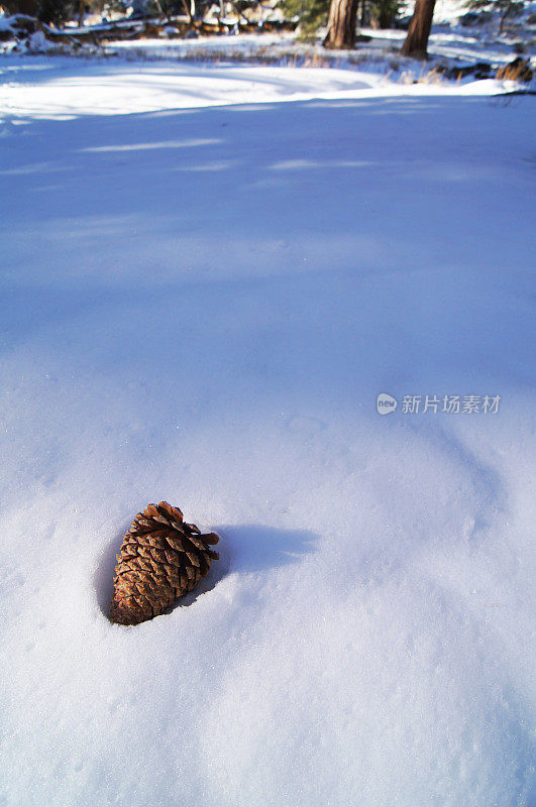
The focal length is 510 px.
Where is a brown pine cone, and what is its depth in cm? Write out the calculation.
Position in the image: (158, 563)
Endpoints: (119, 623), (185, 523)
Apparent span = sqrt((185 - 119)^2 + (623 - 523)^2) = 120 px
Physical span: about 9.0 cm
Distance from the camera = focal length * physical span / apparent span = 510 * 9.0 / 120 = 38.2 cm
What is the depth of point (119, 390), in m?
0.518
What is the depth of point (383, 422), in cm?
50.0
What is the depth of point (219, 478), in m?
0.449
